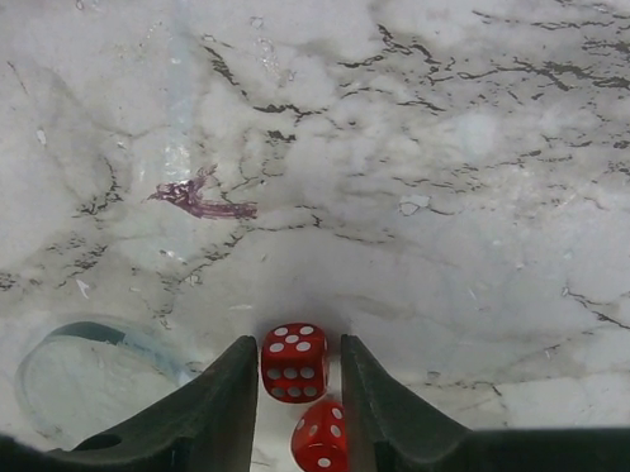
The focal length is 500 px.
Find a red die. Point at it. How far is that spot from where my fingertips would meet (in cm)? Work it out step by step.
Where the fingertips would meet: at (298, 349), depth ~ 14.9 cm
Red die: at (293, 351), depth ~ 14.2 cm
Forward = object depth - fingertip depth = 14.2 - 14.9 = -0.7 cm
Right of the fingertips ~ -0.1 cm
Down from the fingertips ~ 0.0 cm
Straight-line distance = sqrt(forward**2 + right**2 + down**2) = sqrt((-0.7)**2 + (-0.1)**2 + 0.0**2) = 0.7 cm
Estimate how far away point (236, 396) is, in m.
0.110
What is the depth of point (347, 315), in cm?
14.8
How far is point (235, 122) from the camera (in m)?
0.122
